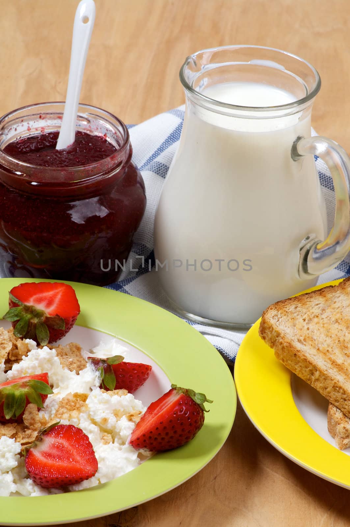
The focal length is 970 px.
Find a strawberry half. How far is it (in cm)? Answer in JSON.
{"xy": [170, 421], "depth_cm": 47.2}
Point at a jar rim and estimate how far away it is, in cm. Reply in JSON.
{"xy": [240, 107], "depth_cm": 52.3}
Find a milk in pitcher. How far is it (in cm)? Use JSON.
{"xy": [236, 206], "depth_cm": 56.2}
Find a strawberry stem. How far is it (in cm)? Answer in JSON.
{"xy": [193, 396], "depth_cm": 48.2}
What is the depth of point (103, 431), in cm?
48.8
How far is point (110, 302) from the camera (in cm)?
58.3
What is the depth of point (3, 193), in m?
0.583
